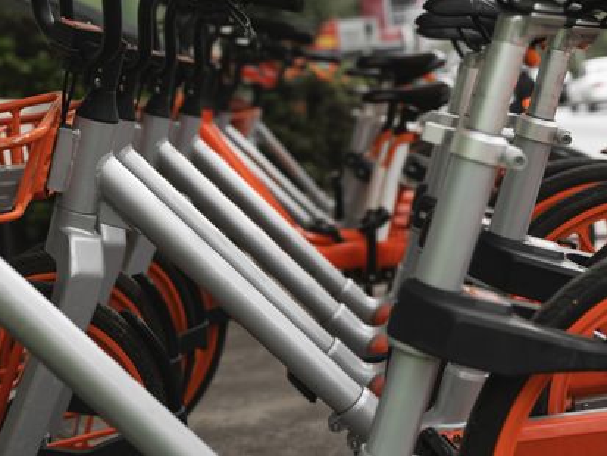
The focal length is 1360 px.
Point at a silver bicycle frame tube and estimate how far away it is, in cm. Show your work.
Pixel: (235, 296)
Opposite edges: (100, 169), (368, 419)
Apparent size = √((368 − 100)² + (419 − 169)²) = 367 px
Physical size ≈ 60.0 cm
Distance = focal length × physical size / apparent size = 1360 × 60.0 / 367 = 222.3 cm
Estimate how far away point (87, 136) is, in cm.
212.2
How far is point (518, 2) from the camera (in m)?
1.898
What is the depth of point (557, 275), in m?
2.170
